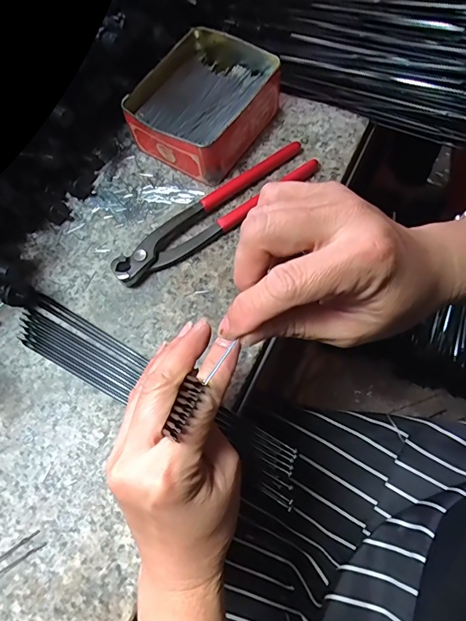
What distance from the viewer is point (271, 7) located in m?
0.450

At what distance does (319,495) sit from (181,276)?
0.252 meters

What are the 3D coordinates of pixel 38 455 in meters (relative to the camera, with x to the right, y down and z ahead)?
(-0.139, 0.104, 0.292)

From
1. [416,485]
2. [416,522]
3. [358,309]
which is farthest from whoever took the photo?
[416,485]

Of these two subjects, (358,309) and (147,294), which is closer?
(358,309)

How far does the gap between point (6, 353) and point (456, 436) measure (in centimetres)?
41.6

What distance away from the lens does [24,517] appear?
27.7 centimetres

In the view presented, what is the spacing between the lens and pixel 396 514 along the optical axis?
1.221 ft

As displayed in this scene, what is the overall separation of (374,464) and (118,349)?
26.9cm

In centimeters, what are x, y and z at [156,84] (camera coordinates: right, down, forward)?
(-6.9, -20.2, 36.5)

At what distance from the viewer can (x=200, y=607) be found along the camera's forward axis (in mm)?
202

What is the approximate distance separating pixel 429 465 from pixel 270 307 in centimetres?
31.6

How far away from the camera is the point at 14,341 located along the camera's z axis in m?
0.327

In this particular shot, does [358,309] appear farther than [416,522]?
No

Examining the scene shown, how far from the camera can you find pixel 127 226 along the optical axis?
0.359 m

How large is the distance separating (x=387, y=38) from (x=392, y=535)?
0.459 m

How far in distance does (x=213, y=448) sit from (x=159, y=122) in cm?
28.4

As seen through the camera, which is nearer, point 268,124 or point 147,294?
point 147,294

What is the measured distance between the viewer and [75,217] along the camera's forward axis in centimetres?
36.7

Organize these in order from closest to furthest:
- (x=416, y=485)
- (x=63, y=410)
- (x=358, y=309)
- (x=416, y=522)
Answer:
1. (x=358, y=309)
2. (x=63, y=410)
3. (x=416, y=522)
4. (x=416, y=485)

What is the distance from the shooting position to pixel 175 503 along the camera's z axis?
0.594 feet

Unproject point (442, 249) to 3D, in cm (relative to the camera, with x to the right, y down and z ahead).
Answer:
(11.0, -3.2, 21.4)

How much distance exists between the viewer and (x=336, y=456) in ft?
1.336
